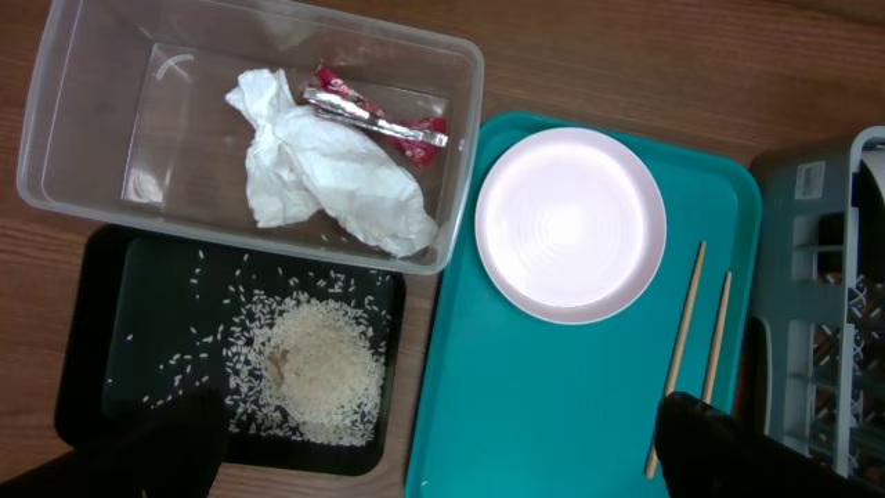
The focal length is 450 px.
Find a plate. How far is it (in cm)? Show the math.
Position in the image: (570, 205)
Edges: (571, 129), (571, 323)
Size in pixels = 323 - 129 = 194 px
Actual size: about 18.6 cm
Depth = focal length * actual size / size in pixels = 450 * 18.6 / 194 = 43.1 cm
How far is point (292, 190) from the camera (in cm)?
40.2
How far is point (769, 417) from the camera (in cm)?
41.8
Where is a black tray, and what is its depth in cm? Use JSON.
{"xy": [158, 311], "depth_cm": 40.7}
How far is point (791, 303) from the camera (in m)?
0.409
